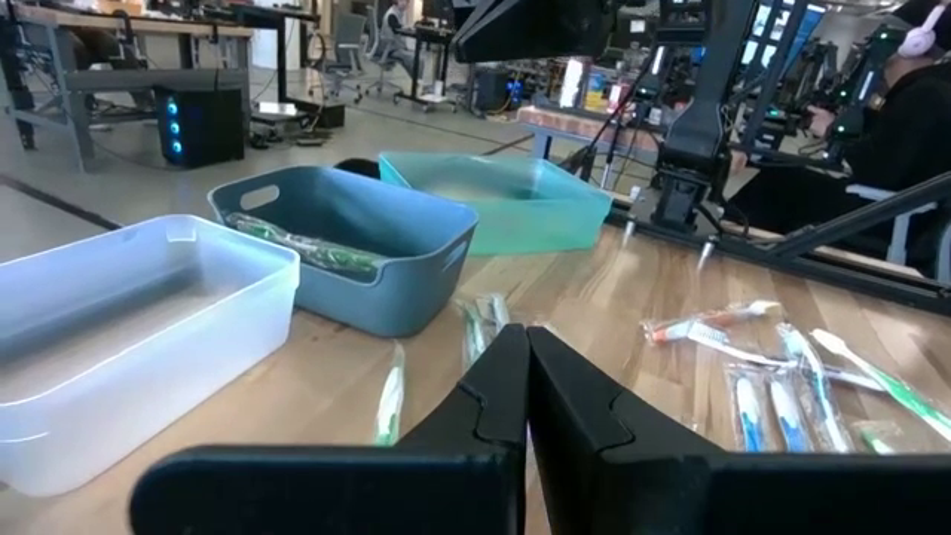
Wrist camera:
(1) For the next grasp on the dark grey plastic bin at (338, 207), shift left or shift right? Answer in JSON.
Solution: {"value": "left"}
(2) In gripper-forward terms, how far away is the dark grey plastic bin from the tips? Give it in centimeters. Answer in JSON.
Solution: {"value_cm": 39.7}
